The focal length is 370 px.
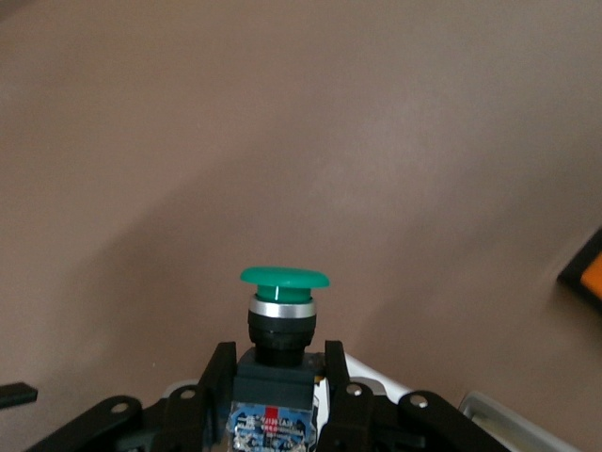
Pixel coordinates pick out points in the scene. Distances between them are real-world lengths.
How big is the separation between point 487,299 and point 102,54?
472 mm

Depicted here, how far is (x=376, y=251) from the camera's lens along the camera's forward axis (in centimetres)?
35.4

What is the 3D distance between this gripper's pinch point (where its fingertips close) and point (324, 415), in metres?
0.04

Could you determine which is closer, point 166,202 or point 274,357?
point 274,357

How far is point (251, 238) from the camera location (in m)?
0.36

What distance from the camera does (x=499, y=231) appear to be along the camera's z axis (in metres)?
0.35

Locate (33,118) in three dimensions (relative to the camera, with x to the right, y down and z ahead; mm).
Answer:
(-286, -116, 382)

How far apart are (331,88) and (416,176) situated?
0.13 metres

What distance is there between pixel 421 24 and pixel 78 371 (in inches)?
19.44

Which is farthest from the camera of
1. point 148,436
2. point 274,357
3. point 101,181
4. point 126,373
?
point 101,181

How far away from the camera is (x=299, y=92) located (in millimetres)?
378

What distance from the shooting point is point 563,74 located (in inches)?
14.62

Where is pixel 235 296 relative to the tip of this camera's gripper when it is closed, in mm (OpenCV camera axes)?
(-55, 7, 189)

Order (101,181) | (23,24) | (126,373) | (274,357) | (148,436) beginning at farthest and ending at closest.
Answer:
(23,24) → (101,181) → (126,373) → (274,357) → (148,436)

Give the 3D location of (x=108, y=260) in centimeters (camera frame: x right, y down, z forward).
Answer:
(-19.4, 3.3, 36.0)

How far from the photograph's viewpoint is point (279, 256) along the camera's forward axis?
35.6 centimetres

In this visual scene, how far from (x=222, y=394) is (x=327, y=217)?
246mm

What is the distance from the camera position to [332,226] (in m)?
0.36

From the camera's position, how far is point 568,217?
353 mm

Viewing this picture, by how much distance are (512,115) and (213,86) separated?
310mm

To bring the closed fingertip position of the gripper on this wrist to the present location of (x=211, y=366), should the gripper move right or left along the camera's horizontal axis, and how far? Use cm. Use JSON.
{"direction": "left", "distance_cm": 2.4}

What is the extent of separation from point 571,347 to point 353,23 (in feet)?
1.27

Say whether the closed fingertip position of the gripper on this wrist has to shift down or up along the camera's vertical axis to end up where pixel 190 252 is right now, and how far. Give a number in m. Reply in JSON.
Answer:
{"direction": "up", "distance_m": 0.035}

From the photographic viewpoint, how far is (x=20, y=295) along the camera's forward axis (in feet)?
1.17

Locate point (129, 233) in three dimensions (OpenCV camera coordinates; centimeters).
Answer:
(-17.4, 0.6, 36.3)

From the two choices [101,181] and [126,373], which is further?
[101,181]

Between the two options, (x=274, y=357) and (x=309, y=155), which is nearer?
(x=274, y=357)
